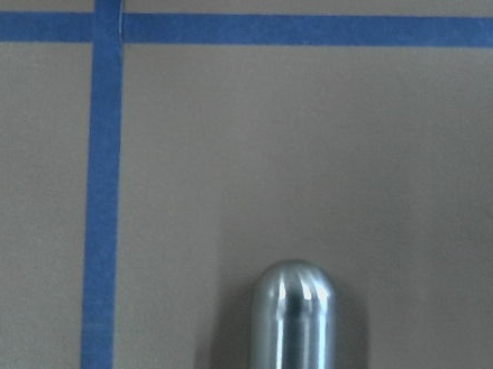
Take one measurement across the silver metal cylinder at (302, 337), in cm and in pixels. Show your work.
Physical span: about 2.4 cm
Endpoints: (251, 335), (335, 339)
Span in pixels = sqrt((335 - 251)^2 + (339 - 335)^2) = 84 px
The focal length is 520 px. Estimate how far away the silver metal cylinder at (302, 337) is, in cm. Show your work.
Depth = focal length * physical span / span in pixels = 520 * 2.4 / 84 = 14.9 cm
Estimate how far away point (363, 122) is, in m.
0.163
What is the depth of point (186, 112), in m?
0.164
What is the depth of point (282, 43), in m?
0.165
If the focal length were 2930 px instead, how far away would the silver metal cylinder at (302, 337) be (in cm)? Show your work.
Depth = focal length * physical span / span in pixels = 2930 * 2.4 / 84 = 83.7 cm
